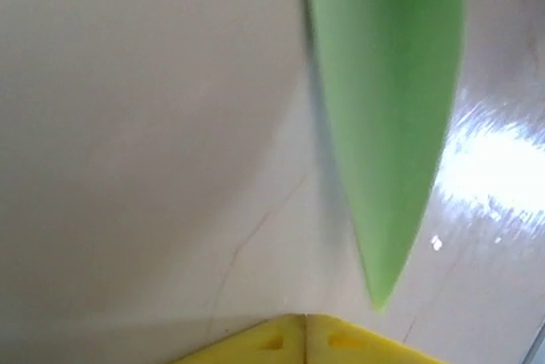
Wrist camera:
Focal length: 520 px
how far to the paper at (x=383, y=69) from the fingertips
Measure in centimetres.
5.0 cm.

